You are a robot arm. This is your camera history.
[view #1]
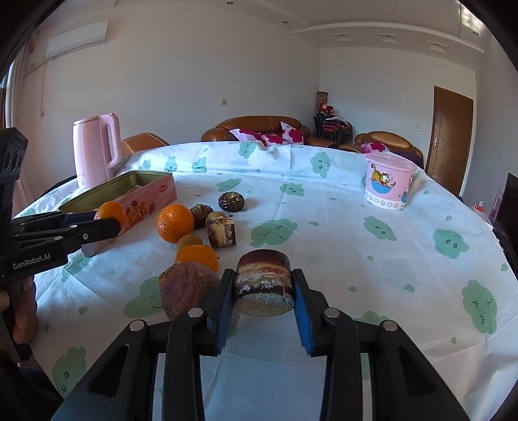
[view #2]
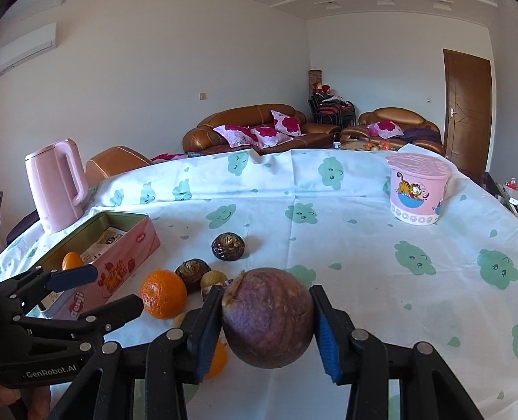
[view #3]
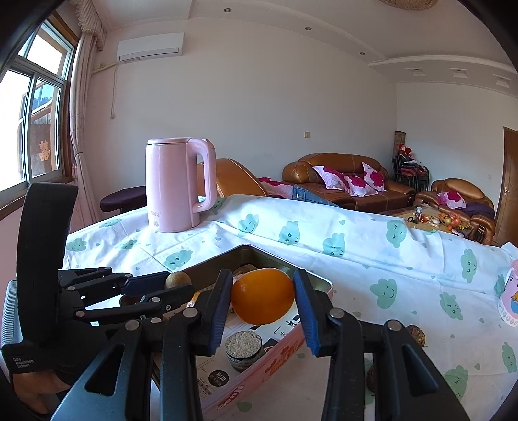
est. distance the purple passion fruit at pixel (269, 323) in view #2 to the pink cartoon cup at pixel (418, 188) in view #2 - 27.4 centimeters
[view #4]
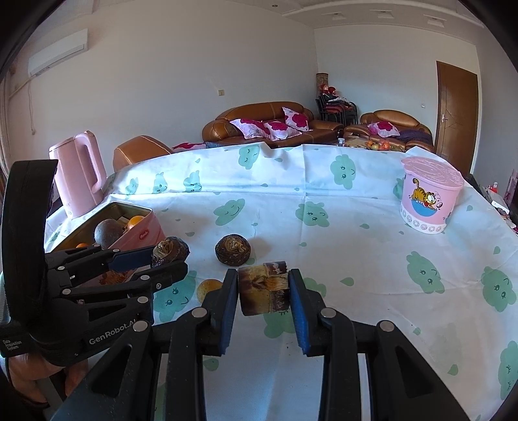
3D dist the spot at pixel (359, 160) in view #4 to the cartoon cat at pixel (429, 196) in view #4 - 14.9 centimeters
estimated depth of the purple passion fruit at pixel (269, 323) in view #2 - 8.0 centimeters
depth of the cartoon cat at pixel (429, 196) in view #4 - 18.2 centimeters
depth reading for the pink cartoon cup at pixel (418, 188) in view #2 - 24.4 centimeters
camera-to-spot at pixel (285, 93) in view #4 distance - 300.0 centimeters
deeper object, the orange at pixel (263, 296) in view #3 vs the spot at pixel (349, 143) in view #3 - the spot at pixel (349, 143) in view #3
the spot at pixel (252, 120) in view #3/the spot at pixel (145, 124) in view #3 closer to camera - the spot at pixel (145, 124) in view #3
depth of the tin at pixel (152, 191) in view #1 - 27.6 centimeters
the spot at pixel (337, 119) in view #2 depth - 341.2 centimeters
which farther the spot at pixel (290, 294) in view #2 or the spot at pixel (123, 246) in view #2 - the spot at pixel (123, 246) in view #2
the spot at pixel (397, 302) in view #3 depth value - 21.5 centimeters
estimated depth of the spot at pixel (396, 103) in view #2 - 304.9 centimeters
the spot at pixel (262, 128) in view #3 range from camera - 228.7 centimeters
